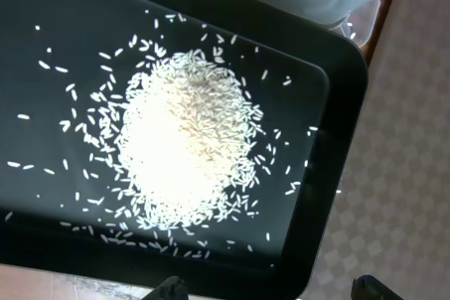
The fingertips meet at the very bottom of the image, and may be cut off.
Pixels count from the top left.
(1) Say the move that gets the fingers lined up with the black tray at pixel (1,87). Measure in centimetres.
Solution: left 16.6; up 3.6
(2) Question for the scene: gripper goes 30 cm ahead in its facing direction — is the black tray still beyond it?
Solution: no
